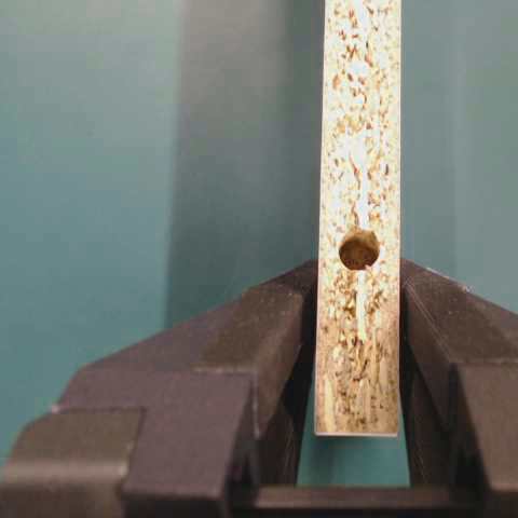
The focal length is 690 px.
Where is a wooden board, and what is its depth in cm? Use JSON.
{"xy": [358, 304], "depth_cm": 14.9}
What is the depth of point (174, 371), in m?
0.084
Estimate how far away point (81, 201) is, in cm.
18.2
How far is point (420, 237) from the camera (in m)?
0.182
